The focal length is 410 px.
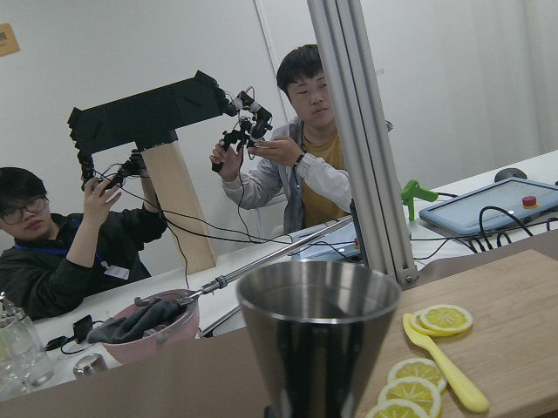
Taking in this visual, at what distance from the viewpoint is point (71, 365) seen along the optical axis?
890mm

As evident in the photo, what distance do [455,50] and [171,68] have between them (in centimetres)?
171.0

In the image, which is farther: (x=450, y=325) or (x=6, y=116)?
(x=6, y=116)

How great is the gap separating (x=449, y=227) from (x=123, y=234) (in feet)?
3.581

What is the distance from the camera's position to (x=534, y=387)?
35.8 cm

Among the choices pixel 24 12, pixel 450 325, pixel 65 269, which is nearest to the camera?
pixel 450 325

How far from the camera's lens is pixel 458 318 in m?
0.467

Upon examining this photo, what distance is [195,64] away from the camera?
7.610ft

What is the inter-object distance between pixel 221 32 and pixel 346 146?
78.90 inches

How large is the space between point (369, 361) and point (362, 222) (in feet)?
1.467

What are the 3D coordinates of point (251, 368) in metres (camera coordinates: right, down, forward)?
(-0.037, 0.207, 0.532)

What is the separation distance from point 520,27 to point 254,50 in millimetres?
1456

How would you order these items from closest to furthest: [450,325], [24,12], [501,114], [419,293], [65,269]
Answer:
[450,325], [419,293], [65,269], [24,12], [501,114]

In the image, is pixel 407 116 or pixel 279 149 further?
pixel 407 116

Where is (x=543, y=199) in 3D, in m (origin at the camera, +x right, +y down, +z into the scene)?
(0.612, -0.027, 0.936)

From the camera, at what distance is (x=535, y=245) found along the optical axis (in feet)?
2.030

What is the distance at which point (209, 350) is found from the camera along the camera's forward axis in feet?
1.967

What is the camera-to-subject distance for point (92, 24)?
219.7 cm

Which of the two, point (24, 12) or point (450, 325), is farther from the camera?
point (24, 12)

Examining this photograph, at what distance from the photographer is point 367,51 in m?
0.529

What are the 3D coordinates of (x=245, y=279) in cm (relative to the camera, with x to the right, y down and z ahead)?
(-1.6, 3.2, 18.6)

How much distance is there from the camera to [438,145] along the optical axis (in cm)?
260.8

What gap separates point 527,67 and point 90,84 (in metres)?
2.427
